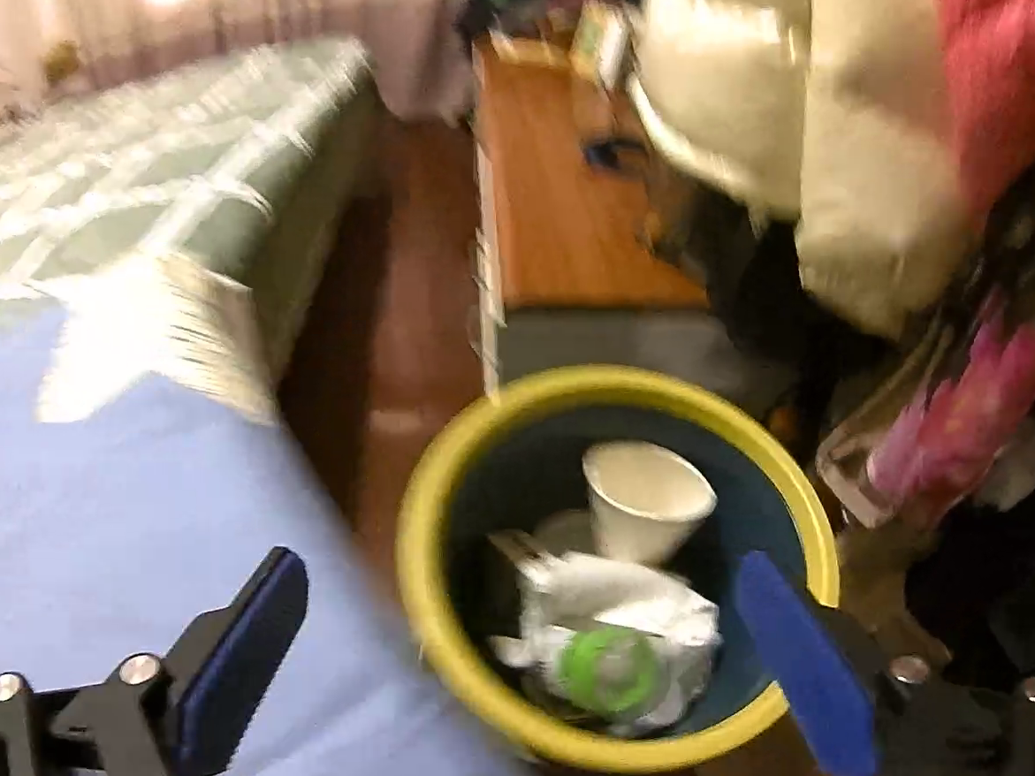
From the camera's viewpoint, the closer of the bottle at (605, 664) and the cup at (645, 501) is the bottle.
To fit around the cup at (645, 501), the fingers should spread 8.1 cm.
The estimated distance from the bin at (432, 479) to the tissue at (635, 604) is 15.5 cm.
